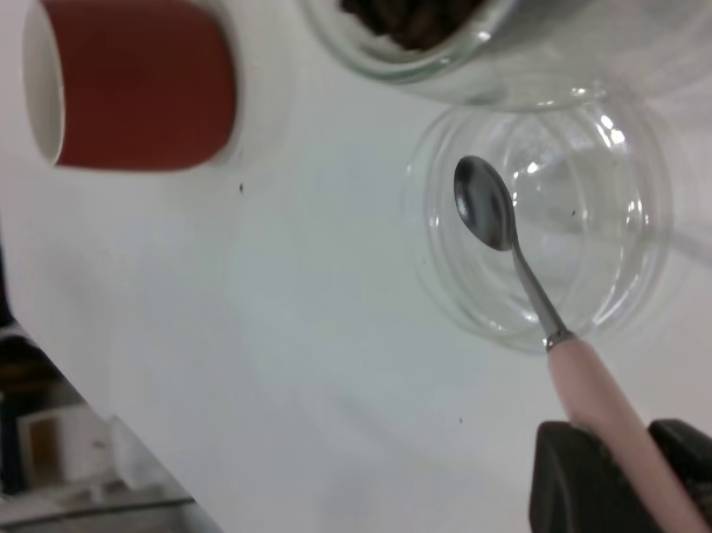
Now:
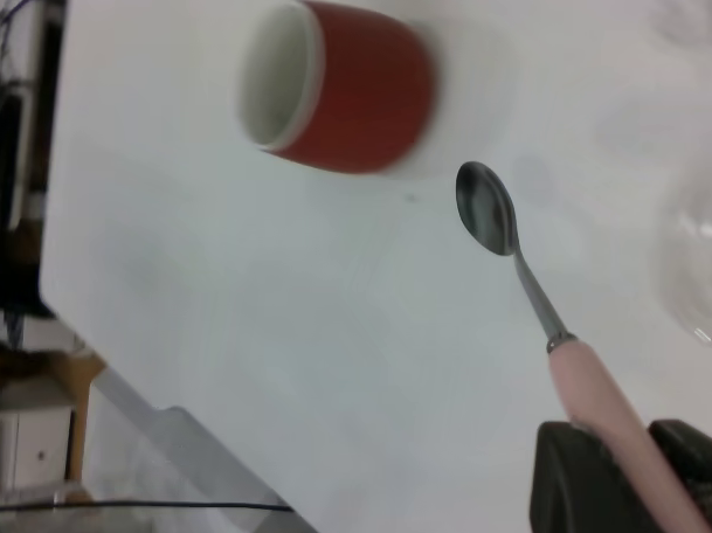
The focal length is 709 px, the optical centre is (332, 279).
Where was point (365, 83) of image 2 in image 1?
[137, 76]
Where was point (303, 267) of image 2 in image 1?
[174, 269]
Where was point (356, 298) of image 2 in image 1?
[217, 300]
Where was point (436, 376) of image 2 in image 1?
[288, 380]
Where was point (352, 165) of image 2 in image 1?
[164, 164]
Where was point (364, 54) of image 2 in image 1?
[129, 44]
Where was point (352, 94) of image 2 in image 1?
[122, 91]
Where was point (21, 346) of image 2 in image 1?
hidden
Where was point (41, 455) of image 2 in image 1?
[96, 443]
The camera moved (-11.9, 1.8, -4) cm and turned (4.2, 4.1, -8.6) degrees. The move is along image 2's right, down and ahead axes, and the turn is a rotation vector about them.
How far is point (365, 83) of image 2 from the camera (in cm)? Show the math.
Match in image 1: (137, 76)
Lens distortion: small
Corrected for the turn = (137, 76) rotated by (-4.2, -4.1, 8.6) degrees = (115, 97)
Shift in x = 115 − 365 = -250 px
Pixels from centre = 115 − 332 = -217 px
Depth = (focal length × move right − pixels from centre × move ahead) / shift = (709 × (-11.9) − (-217) × (-4)) / (-250) = (-8437.1 − 868) / (-250) = -9305.1 / (-250) = 37.2 cm
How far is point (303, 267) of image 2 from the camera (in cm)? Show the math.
Match in image 1: (174, 269)
Lens distortion: small
Corrected for the turn = (174, 269) rotated by (-4.2, -4.1, 8.6) degrees = (119, 293)
Shift in x = 119 − 303 = -184 px
Pixels from centre = 119 − 332 = -213 px
Depth = (focal length × move right − pixels from centre × move ahead) / shift = (709 × (-11.9) − (-213) × (-4)) / (-184) = (-8437.1 − 852) / (-184) = -9289.1 / (-184) = 50.5 cm
